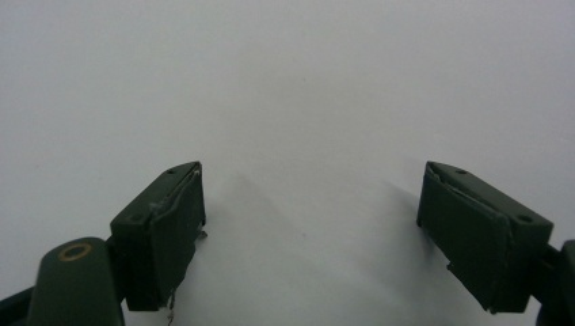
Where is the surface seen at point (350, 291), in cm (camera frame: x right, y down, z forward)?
(2.0, 4.1, 9.3)

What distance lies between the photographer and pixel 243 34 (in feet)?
0.499

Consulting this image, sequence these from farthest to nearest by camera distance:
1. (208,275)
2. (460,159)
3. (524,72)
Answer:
(524,72) → (460,159) → (208,275)

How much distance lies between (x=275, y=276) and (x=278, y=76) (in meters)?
0.088

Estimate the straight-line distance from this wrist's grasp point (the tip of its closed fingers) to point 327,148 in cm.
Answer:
1.5

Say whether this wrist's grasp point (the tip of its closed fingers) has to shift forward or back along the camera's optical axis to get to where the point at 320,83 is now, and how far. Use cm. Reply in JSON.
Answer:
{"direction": "forward", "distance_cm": 2.3}

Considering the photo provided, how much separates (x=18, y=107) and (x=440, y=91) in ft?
0.616

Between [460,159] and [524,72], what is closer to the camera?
[460,159]

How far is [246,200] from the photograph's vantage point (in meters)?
0.107

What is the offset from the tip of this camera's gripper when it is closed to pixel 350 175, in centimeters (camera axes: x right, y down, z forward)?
(1.5, -0.2, 0.0)

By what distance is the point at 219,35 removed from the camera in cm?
15.2

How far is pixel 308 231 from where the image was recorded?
4.01 inches

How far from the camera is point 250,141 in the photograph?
4.72 inches

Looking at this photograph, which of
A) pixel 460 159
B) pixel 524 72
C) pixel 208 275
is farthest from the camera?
pixel 524 72

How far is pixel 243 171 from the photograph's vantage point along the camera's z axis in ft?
0.371

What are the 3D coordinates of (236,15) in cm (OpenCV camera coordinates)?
(-2.7, -8.0, 16.0)

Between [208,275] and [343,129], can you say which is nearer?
[208,275]

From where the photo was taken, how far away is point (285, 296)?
3.61 inches

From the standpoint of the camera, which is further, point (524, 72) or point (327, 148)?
point (524, 72)

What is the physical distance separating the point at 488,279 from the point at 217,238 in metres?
0.077

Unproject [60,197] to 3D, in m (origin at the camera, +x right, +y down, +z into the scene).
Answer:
(-0.083, 0.013, 0.108)

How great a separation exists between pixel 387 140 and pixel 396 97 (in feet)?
0.081

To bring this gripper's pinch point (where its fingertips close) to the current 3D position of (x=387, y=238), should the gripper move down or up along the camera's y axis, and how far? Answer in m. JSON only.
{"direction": "down", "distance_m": 0.019}

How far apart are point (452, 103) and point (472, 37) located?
0.167 ft

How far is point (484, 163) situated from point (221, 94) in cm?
11.3

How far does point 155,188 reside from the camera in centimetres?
7.3

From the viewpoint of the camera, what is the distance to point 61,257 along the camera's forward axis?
5.7cm
